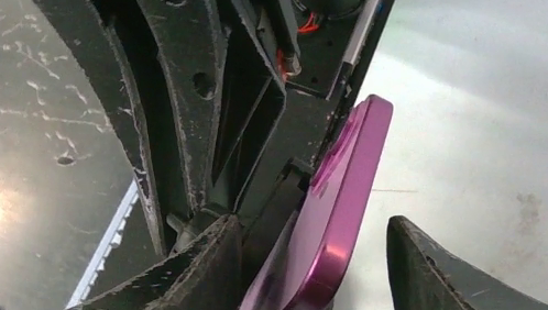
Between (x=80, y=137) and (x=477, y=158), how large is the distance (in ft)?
1.08

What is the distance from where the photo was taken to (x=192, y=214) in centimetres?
18.5

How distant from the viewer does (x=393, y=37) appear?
43.2 centimetres

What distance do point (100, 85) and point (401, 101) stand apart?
0.29m

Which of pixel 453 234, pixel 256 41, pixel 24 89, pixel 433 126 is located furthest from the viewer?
pixel 24 89

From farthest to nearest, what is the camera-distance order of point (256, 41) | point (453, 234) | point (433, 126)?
point (433, 126) → point (453, 234) → point (256, 41)

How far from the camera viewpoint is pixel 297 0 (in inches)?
16.65

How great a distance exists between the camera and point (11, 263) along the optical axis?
368mm

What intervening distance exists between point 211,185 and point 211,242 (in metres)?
0.07

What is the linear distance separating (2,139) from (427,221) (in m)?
0.35

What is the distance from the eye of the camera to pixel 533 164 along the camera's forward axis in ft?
1.25

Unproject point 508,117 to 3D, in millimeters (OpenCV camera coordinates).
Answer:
(206, -33, 398)

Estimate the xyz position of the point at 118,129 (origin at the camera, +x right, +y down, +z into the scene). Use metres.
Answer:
(-0.055, -0.009, 0.176)

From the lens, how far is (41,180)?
39.2cm

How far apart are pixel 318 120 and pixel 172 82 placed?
0.835ft

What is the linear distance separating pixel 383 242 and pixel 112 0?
278mm

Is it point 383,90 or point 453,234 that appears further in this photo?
point 383,90

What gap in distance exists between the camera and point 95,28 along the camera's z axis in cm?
14.8

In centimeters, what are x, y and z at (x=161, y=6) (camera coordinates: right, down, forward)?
(-3.1, -4.1, 13.5)

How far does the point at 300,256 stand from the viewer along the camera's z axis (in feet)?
0.39

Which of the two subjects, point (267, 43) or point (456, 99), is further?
point (456, 99)

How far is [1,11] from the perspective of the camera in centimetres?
45.5
